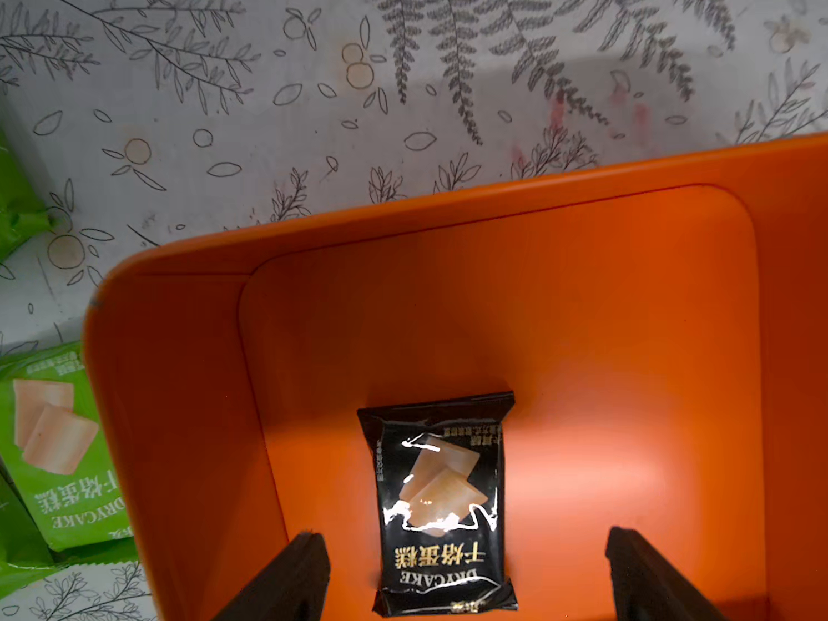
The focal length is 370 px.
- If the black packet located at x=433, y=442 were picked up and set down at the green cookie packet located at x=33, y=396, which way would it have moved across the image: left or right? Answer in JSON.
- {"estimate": "left"}
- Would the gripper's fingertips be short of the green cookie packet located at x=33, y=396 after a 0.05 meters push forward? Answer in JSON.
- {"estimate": false}
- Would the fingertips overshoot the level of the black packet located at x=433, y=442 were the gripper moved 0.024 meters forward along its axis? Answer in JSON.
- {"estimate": false}
